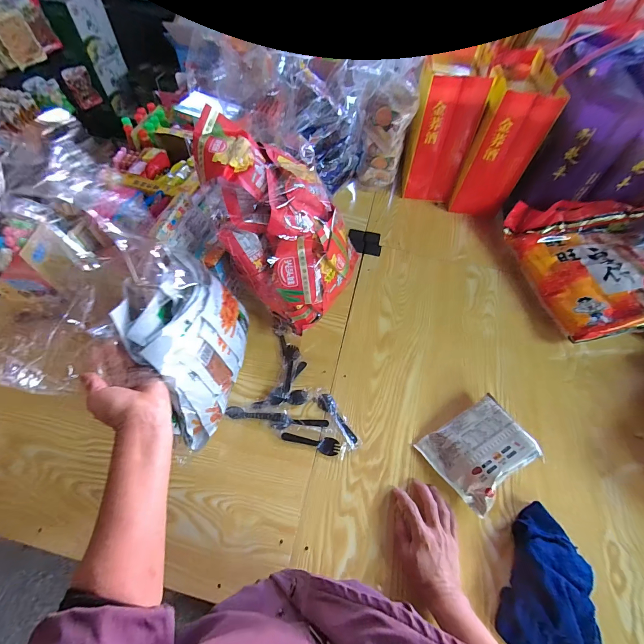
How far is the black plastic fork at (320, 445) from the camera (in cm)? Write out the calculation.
Endpoints: (282, 432), (340, 452)
Actual span: about 11.4 cm
Apparent span = sqrt((340 - 282)^2 + (452 - 432)^2) = 61 px
Focal length: about 320 px
Distance = focal length * actual span / apparent span = 320 * 11.4 / 61 = 59.8 cm
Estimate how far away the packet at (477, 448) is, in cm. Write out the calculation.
Endpoints: (418, 440), (489, 510)
Actual span: about 18.1 cm
Apparent span = sqrt((489 - 418)^2 + (510 - 440)^2) = 100 px
Distance = focal length * actual span / apparent span = 320 * 18.1 / 100 = 57.9 cm
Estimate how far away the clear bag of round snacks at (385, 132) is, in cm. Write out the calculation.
Endpoints: (407, 59), (366, 189)
Actual span: about 37.1 cm
Apparent span = sqrt((407 - 366)^2 + (189 - 59)^2) = 136 px
Distance = focal length * actual span / apparent span = 320 * 37.1 / 136 = 87.3 cm
